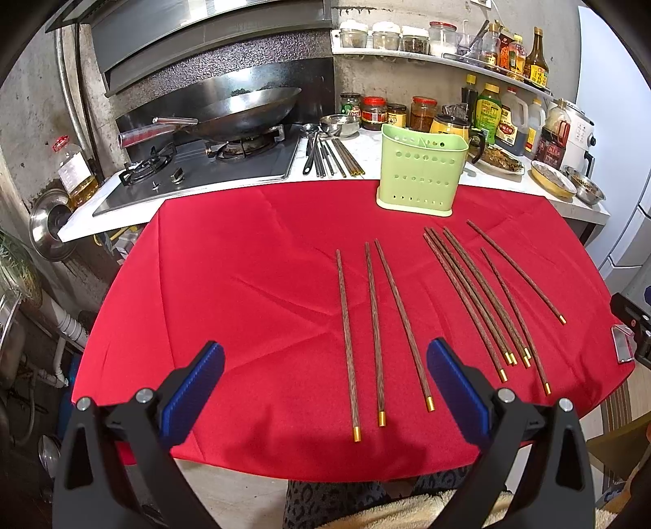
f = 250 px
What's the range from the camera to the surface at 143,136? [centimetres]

37.0 cm.

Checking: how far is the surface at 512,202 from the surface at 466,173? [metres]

0.146 m.

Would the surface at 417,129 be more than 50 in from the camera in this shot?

No.

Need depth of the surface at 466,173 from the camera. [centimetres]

52.3 cm.

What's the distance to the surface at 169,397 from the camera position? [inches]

2.6 in.

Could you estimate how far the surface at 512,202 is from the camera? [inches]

17.1 in.

